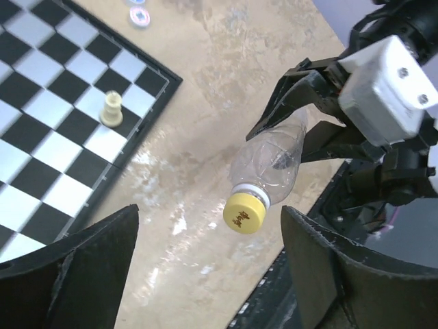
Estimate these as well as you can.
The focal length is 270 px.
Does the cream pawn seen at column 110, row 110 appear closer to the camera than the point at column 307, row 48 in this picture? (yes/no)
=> yes
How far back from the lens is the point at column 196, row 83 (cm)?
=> Somewhere near 41.6 cm.
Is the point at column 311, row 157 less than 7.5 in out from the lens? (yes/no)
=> no
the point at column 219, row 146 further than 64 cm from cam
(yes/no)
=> no
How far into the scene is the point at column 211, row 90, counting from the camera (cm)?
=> The point at column 211, row 90 sits about 42.4 cm away.
